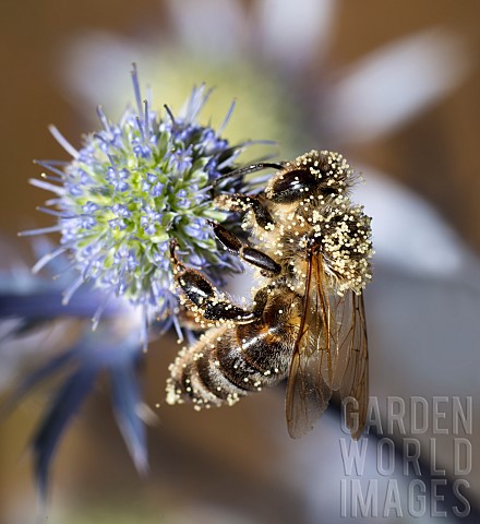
Query: Depth estimate for point [75, 305], please.
1) 3.6 inches
2) 5.3 inches
3) 2.4 inches
Result: 3) 2.4 inches
Query: Depth estimate for the blue thistle flower near [141, 203], please.
1) 1.3 inches
2) 5.7 inches
3) 3.5 inches
4) 2.1 inches
Result: 4) 2.1 inches
Query: Depth estimate for point [251, 309], please.
1) 0.3 inches
2) 0.6 inches
3) 2.0 inches
4) 1.1 inches
Result: 3) 2.0 inches
Query: Depth estimate for point [177, 182], please.
1) 1.0 inches
2) 0.5 inches
3) 2.1 inches
Result: 3) 2.1 inches
Query: Depth estimate for point [63, 396], please.
1) 0.7 inches
2) 2.4 inches
3) 1.3 inches
Result: 2) 2.4 inches
